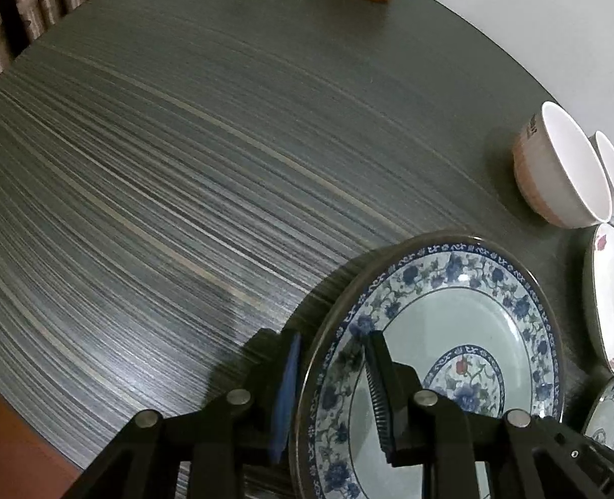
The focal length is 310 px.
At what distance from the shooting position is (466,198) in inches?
7.78

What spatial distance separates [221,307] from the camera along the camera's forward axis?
0.463 feet

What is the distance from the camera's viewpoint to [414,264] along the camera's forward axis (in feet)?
0.46

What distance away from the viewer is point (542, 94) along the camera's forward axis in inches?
12.09

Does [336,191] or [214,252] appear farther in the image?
[336,191]

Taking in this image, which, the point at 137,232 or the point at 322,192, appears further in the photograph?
the point at 322,192

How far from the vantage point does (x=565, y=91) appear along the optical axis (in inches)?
11.75

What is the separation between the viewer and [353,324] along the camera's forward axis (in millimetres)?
126

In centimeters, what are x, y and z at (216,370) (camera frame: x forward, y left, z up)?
(13.2, 4.3, -5.6)

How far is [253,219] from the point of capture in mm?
157

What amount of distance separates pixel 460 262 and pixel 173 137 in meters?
0.17

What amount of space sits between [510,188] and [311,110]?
6.90 inches

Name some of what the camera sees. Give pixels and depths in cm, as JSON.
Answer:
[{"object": "blue-and-white floral plate", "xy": [445, 361], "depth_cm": 14.2}]

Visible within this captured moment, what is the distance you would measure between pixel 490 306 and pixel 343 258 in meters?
0.09

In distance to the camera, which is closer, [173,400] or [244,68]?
[173,400]

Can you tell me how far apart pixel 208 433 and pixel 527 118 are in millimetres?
393

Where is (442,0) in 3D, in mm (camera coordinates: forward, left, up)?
(299, -180, 354)

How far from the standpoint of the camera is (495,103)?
250 mm
